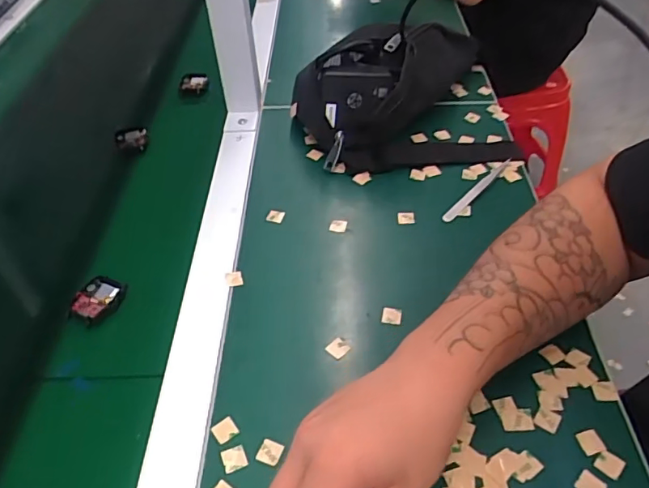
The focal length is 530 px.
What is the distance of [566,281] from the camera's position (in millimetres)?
370

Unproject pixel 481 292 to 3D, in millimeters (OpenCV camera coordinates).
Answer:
(106, 33, 358)

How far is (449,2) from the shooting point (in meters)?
0.927

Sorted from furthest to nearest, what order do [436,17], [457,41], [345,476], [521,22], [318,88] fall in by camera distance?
[521,22] > [436,17] > [457,41] > [318,88] > [345,476]

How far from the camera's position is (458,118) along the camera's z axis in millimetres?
659

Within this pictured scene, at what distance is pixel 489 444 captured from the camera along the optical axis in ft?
1.211

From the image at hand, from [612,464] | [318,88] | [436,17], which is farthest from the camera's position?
[436,17]

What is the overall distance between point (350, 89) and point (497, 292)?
30.9 centimetres

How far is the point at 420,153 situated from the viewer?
597 millimetres

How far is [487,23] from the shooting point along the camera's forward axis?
39.20 inches

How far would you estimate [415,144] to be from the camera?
23.97 inches

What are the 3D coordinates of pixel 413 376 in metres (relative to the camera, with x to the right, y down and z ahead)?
(0.052, 0.077, 0.306)

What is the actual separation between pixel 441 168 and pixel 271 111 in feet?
0.792

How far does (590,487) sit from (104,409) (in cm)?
34.4

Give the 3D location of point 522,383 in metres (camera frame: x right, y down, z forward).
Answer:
(0.151, 0.106, 0.403)

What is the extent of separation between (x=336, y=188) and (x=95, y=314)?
26.7cm

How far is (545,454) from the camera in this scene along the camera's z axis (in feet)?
1.192

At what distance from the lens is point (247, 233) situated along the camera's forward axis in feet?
1.708

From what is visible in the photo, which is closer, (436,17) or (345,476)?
(345,476)

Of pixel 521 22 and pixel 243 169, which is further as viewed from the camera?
pixel 521 22

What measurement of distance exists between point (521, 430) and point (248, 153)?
1.358 ft

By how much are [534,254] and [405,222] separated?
0.170 m

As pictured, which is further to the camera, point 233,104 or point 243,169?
point 233,104
